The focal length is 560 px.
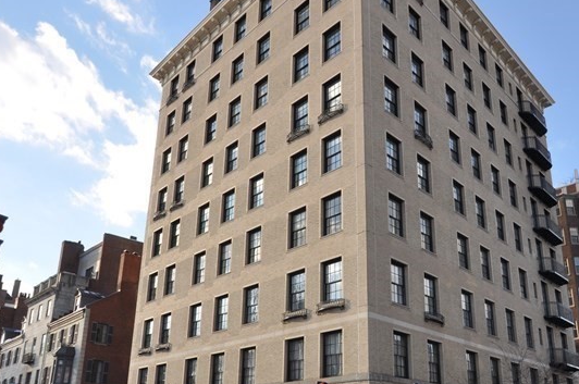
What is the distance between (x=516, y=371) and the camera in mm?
30754

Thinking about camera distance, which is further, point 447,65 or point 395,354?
point 447,65

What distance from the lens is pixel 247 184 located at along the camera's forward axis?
32.1 metres

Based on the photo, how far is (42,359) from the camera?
51269 mm

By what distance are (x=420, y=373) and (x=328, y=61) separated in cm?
1598

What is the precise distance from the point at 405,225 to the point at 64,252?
42.7 meters

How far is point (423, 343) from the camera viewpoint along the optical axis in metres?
24.7

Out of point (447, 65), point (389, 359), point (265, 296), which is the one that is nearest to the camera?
point (389, 359)

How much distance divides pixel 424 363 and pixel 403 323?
2.33 metres

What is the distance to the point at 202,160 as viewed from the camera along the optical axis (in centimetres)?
3734

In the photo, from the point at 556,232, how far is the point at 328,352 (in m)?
25.3

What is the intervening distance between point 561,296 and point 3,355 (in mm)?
56210

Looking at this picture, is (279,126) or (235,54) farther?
(235,54)

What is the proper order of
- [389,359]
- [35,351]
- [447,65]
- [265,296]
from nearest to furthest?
[389,359] → [265,296] → [447,65] → [35,351]

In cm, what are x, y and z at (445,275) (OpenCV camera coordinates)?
(787, 420, 2756)

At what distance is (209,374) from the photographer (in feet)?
97.4

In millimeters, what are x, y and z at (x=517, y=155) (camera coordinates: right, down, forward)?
(16590, -2692, 40162)

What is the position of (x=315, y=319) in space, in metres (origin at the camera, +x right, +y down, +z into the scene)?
(1.16, 5.63, 24.55)

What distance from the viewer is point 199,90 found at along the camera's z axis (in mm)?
40753

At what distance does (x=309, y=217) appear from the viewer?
26.8m

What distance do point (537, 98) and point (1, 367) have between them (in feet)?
197

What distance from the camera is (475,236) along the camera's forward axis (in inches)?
1227

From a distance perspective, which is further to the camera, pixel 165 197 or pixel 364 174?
pixel 165 197
